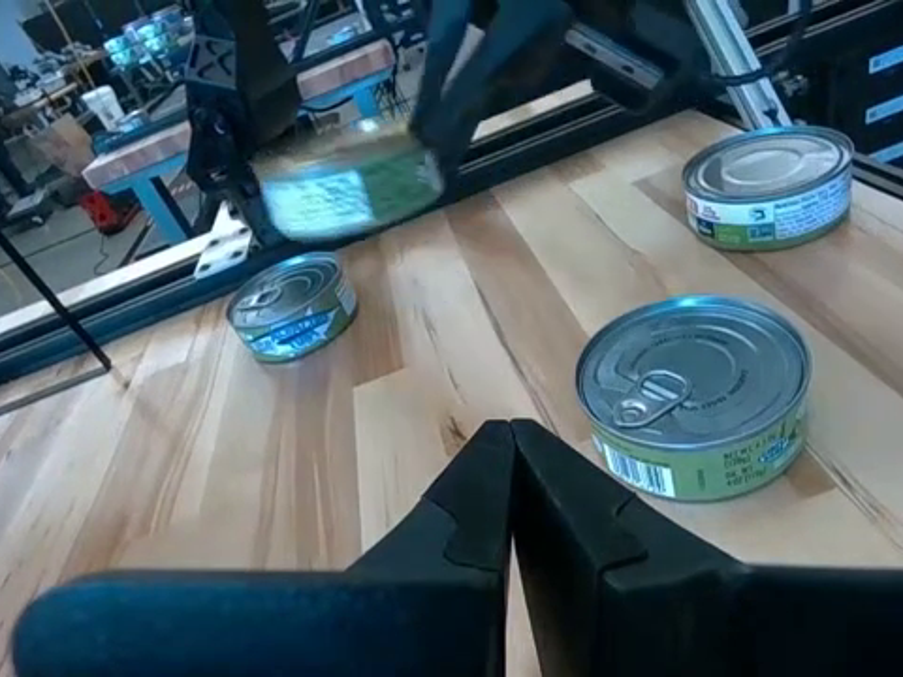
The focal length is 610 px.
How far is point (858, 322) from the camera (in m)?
0.26
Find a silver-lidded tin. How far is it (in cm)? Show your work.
Position in the image: (290, 311)
Edges: (240, 336), (345, 280)
Size in the image = sqrt((345 - 240)**2 + (336 - 280)**2) = 119 px
Real size ~ 7.7 cm
Distance = focal length * real size / size in the image = 610 * 7.7 / 119 = 39.5 cm
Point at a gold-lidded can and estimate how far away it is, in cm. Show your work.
Position in the image: (352, 179)
Edges: (268, 207), (431, 155)
Size in the image = sqrt((431 - 268)**2 + (207 - 155)**2) = 171 px
Real size ~ 7.8 cm
Distance = focal length * real size / size in the image = 610 * 7.8 / 171 = 27.8 cm
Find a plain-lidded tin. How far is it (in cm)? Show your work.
Position in the image: (695, 365)
Edges: (580, 397), (804, 397)
Size in the image = 804 - 580 = 224 px
Real size ~ 7.8 cm
Distance = focal length * real size / size in the image = 610 * 7.8 / 224 = 21.2 cm
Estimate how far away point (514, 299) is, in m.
0.37
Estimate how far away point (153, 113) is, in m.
1.62
